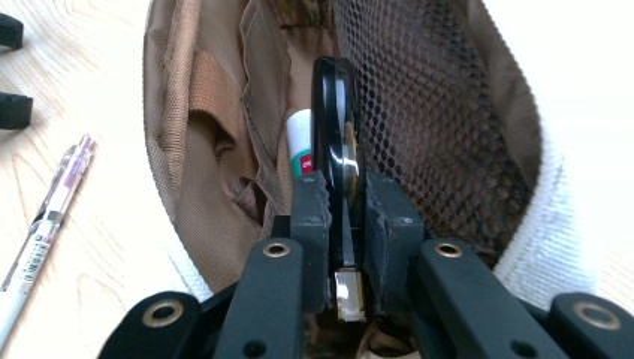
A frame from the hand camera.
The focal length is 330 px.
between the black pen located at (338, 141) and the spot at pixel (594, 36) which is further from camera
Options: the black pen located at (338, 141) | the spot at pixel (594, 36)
the spot at pixel (594, 36)
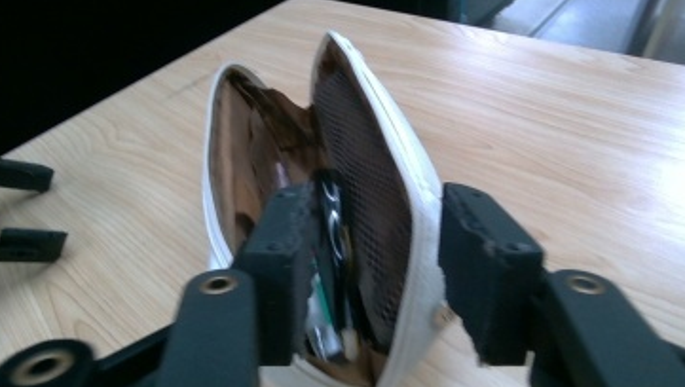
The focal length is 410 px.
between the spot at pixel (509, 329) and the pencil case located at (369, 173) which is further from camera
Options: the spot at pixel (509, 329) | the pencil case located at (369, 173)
the pencil case located at (369, 173)
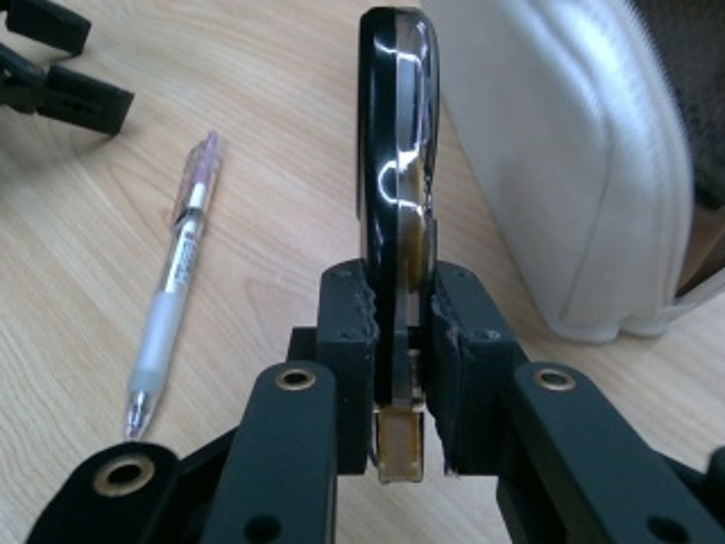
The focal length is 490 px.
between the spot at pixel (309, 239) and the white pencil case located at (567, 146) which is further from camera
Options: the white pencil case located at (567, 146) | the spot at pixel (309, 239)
the spot at pixel (309, 239)
